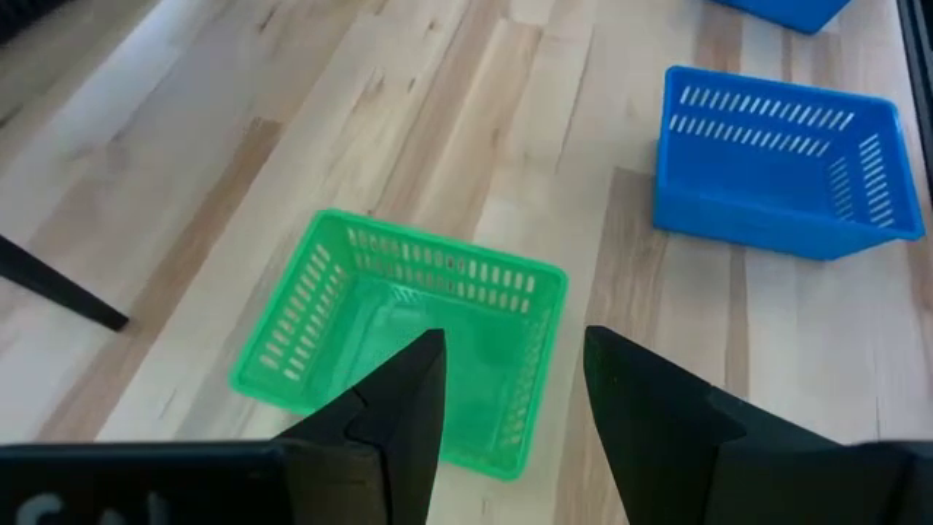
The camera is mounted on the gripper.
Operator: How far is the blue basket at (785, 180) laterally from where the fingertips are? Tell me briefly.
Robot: 23.1 cm to the right, more or less.
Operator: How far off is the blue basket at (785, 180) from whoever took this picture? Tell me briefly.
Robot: 36.0 cm from the camera.
